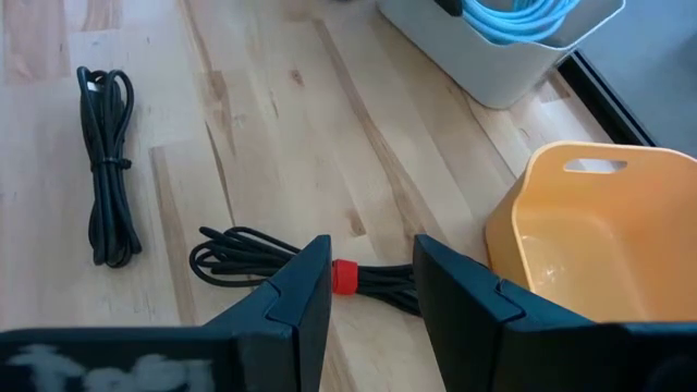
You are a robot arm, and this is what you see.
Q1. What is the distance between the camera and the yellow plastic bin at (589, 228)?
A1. 0.286 meters.

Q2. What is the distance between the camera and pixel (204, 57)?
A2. 0.302 meters.

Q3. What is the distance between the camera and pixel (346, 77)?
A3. 0.319 meters.

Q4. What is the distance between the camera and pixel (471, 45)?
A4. 0.308 meters.

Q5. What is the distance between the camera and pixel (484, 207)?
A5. 0.282 meters.

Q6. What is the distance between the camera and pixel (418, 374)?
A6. 0.218 meters.

